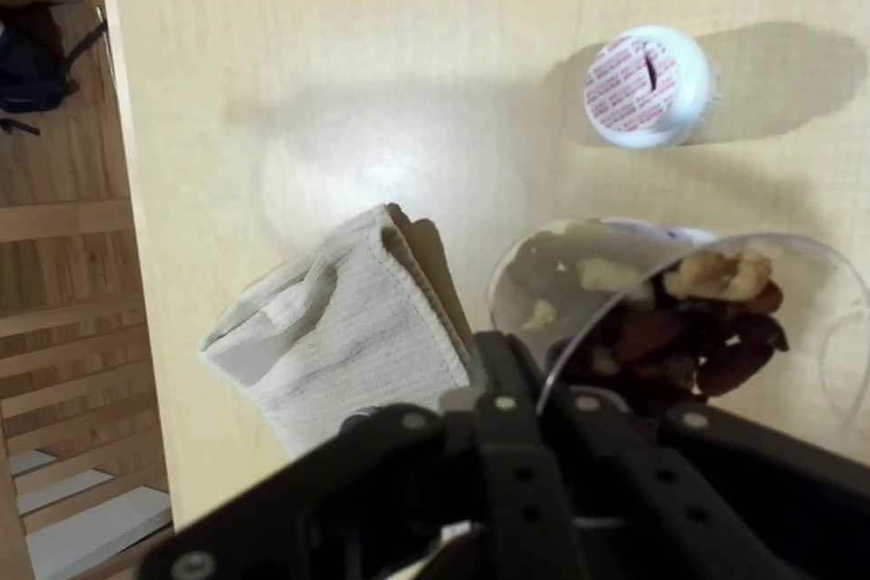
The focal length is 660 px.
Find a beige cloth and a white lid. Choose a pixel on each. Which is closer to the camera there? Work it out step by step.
Beige cloth: at (332, 342), depth ≈ 46.2 cm
White lid: at (651, 84), depth ≈ 26.1 cm
Compare the depths: 26.1 < 46.2
Answer: white lid
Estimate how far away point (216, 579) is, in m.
0.084
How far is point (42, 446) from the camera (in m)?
0.747
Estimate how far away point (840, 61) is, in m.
0.294
